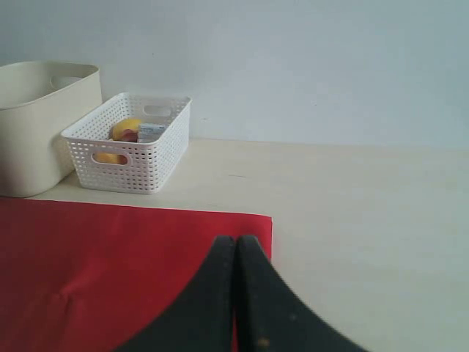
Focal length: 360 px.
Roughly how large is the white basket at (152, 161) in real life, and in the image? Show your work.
Actual size ≈ 20.8 cm
Edge pixels: (65, 138), (186, 147)
Size in pixels = √((186 − 65)² + (147 − 138)²) = 121 px
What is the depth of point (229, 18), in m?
0.60
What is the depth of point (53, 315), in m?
0.35
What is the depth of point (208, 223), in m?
0.46
